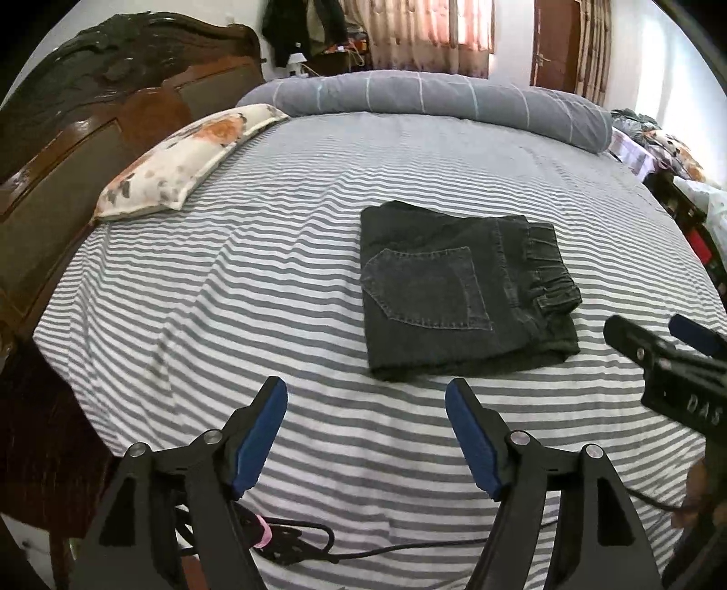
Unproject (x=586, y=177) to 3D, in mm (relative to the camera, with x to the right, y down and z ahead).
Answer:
(624, -366, 539)

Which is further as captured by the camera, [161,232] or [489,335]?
[161,232]

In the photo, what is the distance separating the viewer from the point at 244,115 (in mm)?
645

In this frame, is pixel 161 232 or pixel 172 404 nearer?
pixel 172 404

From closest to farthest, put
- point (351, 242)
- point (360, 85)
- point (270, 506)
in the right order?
point (270, 506)
point (351, 242)
point (360, 85)

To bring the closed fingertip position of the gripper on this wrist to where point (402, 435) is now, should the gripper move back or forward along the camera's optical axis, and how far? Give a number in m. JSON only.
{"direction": "forward", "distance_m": 0.096}

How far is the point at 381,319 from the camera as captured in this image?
263mm

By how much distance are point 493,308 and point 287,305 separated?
229 mm

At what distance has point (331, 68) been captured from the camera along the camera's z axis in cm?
173.2

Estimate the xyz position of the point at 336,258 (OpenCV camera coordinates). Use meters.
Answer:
(-0.037, -0.062, 0.351)

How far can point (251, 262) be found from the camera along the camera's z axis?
35.7 centimetres

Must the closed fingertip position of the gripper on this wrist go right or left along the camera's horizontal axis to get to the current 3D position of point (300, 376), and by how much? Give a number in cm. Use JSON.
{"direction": "left", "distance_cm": 6.4}

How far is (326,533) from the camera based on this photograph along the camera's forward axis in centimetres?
17.5

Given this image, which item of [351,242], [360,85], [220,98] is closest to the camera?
[351,242]

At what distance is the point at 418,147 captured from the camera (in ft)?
1.903

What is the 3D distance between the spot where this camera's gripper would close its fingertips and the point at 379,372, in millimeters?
119

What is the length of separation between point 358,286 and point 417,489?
0.224 metres

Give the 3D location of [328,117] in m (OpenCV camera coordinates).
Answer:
(-0.130, -0.654, 0.797)

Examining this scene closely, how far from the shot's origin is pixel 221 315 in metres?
0.306

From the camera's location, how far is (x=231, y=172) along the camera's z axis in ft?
1.833

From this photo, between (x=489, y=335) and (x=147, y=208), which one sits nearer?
(x=489, y=335)

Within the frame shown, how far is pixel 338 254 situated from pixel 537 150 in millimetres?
733

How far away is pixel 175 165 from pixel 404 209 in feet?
1.668

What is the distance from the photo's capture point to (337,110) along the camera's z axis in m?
0.829

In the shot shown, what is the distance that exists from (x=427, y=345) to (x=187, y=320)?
0.924ft

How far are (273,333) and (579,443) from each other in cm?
35.1

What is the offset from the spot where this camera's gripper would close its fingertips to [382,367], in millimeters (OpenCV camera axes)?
(15, 18, 111)
